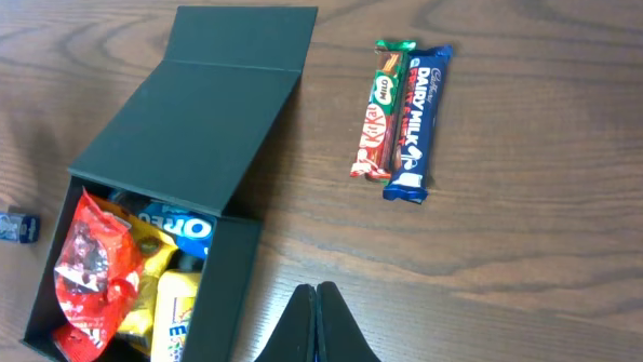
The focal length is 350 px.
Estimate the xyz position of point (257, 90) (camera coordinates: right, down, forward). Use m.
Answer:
(-0.068, -0.097, 0.374)

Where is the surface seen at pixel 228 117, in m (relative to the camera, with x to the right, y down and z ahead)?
(-0.095, -0.065, 0.357)

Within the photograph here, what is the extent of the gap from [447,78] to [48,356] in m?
0.468

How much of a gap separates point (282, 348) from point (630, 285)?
12.43 inches

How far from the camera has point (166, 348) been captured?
0.313 meters

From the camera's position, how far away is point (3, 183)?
1.700 ft

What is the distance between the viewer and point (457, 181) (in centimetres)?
31.3

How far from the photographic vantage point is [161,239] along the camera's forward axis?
36.3cm

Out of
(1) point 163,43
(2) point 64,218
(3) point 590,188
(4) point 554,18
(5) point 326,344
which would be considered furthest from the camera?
(1) point 163,43

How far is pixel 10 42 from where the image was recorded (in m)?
0.568

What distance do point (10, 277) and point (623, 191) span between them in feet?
2.361

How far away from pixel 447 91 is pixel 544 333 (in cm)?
21.6

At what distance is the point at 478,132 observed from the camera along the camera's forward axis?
314mm

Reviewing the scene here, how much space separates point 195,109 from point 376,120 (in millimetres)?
195

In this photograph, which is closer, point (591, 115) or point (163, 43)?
point (591, 115)

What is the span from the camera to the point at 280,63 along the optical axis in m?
0.388

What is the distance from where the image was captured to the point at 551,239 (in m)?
0.284

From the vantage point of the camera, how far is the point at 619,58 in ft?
0.946

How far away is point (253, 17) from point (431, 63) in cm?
22.1

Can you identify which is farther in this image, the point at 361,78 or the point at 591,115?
the point at 361,78

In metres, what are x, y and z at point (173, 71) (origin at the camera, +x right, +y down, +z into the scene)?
(-0.183, -0.135, 0.426)

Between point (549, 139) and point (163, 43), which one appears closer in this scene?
point (549, 139)

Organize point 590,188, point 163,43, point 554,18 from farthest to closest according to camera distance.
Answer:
point 163,43
point 554,18
point 590,188
